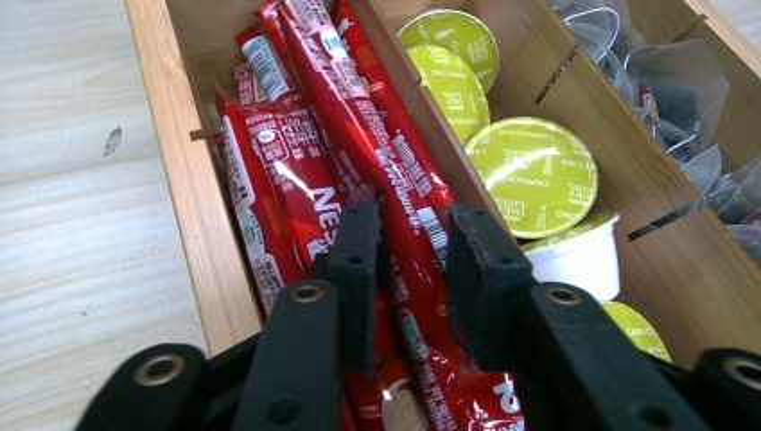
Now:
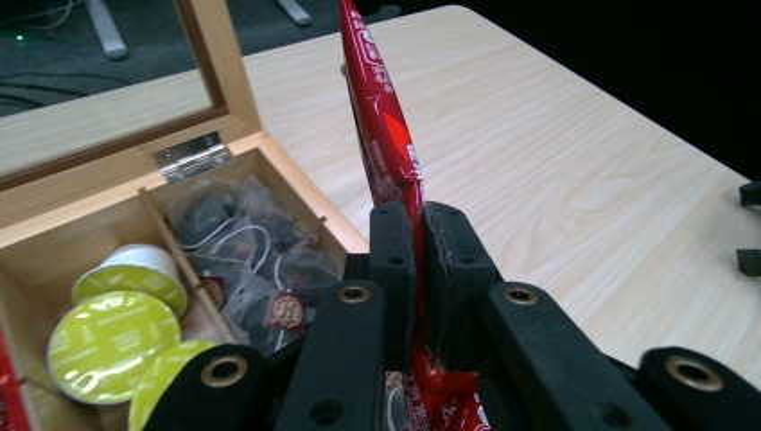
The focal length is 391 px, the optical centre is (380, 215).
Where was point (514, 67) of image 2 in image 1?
out of view
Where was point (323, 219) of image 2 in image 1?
[704, 17]
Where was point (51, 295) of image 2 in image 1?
hidden
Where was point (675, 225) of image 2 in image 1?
out of view
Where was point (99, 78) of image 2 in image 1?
out of view
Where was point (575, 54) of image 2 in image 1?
out of view
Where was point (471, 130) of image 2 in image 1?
out of view
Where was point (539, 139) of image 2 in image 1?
out of view
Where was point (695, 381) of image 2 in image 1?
on the gripper
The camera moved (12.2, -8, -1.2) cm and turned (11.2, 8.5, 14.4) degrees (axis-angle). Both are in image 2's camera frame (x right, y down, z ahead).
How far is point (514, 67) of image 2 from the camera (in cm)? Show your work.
Match in image 1: out of view, so can't triangulate
Depth: about 49.7 cm
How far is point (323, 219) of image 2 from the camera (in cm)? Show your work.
Match in image 1: (704, 17)
Lens distortion: small
With the camera's turn undone = (704, 17) rotated by (-11.2, -8.5, -14.4) degrees = (556, 64)
Parallax in x = 556 - 323 = 233 px
Pixels from centre = 556 - 380 = 176 px
Depth = (focal length * move right - pixels from centre * move ahead) / parallax = (391 * 12.2 - 176 * (-1.2)) / 233 = (4770.2 - (-211.2)) / 233 = 4981.4 / 233 = 21.4 cm
